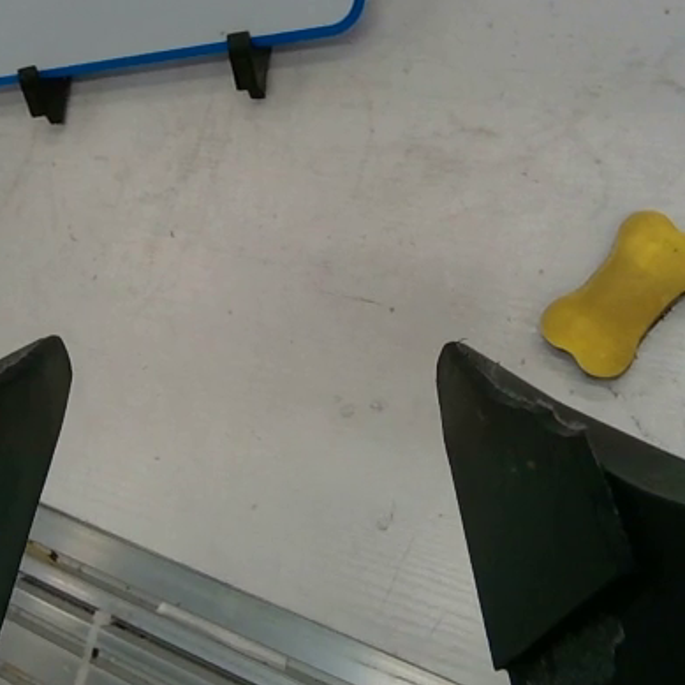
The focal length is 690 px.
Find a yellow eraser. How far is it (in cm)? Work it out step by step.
Location: (657, 263)
Edges: (572, 355), (681, 233)
Size in pixels = sqrt((681 - 572)**2 + (355 - 233)**2) = 164 px
Physical size ~ 6.9 cm
Depth = focal length * physical size / size in pixels = 690 * 6.9 / 164 = 29.0 cm
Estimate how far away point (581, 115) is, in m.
0.335
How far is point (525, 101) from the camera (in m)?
0.347
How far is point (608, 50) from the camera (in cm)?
33.7
